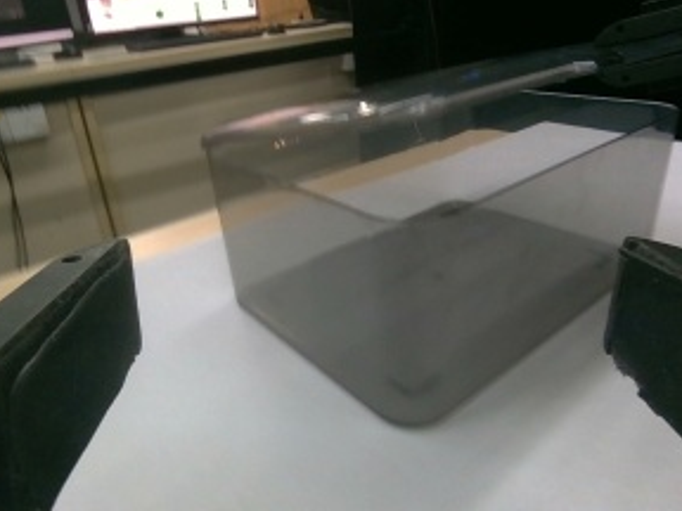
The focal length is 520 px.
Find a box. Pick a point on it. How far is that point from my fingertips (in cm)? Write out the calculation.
Where the fingertips would meet: pixel (362, 261), depth ≈ 11.4 cm
Box: pixel (444, 263), depth ≈ 19.1 cm
Forward = object depth - fingertip depth = 19.1 - 11.4 = 7.7 cm
Right of the fingertips ≈ 3.7 cm
Down from the fingertips ≈ 0.6 cm
Total distance = sqrt(forward^2 + right^2 + down^2) = sqrt(7.7^2 + 3.7^2 + 0.6^2) = 8.6 cm
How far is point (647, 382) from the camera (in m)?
0.084
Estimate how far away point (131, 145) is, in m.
1.452
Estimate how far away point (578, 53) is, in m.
0.230
